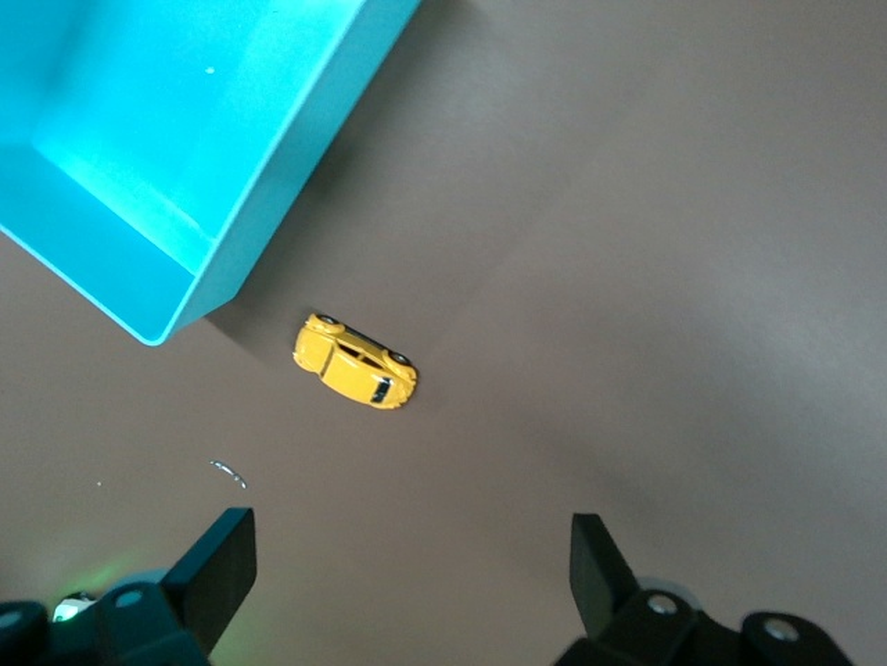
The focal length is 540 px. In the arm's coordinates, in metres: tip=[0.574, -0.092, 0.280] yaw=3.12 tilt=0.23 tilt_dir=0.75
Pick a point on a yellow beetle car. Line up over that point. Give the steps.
Yellow beetle car: pixel (374, 375)
Spot straight below the gripper: (494, 328)
Error right in the picture ~ -0.092 m
Error up in the picture ~ -0.033 m
Picture right, in the arm's axes = (cos(yaw), sin(yaw)) = (cos(3.12), sin(3.12)) = (-1.000, 0.022)
Picture up, in the arm's axes = (-sin(yaw), cos(yaw)) = (-0.022, -1.000)
Move = error right * picture right + error up * picture up = -0.092 * (-1.000, 0.022) + (-0.033) * (-0.022, -1.000) = (0.093, 0.031) m
Goal = tip + move = (0.574, -0.092) + (0.093, 0.031) = (0.667, -0.061) m
Length of the move = sqrt(0.093**2 + 0.031**2) = 0.098 m
Already lined up (within 0.02 m)? 0.098 >= 0.02, so no
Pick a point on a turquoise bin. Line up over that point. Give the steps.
Turquoise bin: pixel (168, 128)
Spot straight below the gripper: (494, 328)
Error right in the picture ~ -0.267 m
Error up in the picture ~ 0.163 m
Picture right, in the arm's axes = (cos(yaw), sin(yaw)) = (cos(3.12), sin(3.12)) = (-1.000, 0.022)
Picture up, in the arm's axes = (-sin(yaw), cos(yaw)) = (-0.022, -1.000)
Move = error right * picture right + error up * picture up = -0.267 * (-1.000, 0.022) + 0.163 * (-0.022, -1.000) = (0.263, -0.169) m
Goal = tip + move = (0.574, -0.092) + (0.263, -0.169) = (0.837, -0.261) m
Length of the move = sqrt(0.263**2 + (-0.169)**2) = 0.313 m
Already lined up (within 0.02 m)? 0.313 >= 0.02, so no
